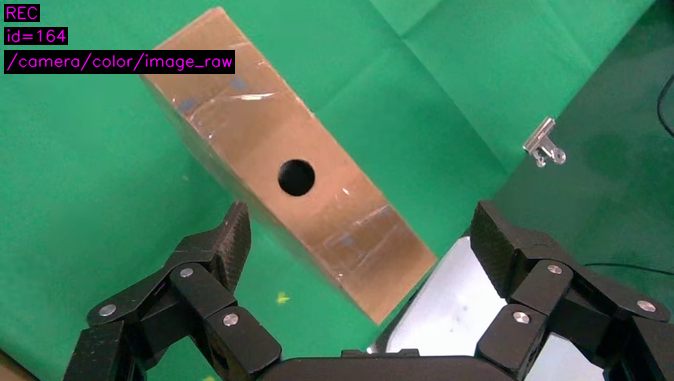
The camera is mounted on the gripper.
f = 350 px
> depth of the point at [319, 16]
Approx. 433 mm
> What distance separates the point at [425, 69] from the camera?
Approx. 491 mm
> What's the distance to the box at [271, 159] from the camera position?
Approx. 180 mm
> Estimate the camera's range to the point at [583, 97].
Approx. 634 mm
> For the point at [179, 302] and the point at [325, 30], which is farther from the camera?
The point at [325, 30]
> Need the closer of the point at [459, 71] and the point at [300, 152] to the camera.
The point at [300, 152]
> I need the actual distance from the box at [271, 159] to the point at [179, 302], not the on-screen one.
Approx. 95 mm
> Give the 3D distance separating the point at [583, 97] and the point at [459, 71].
Approx. 302 mm
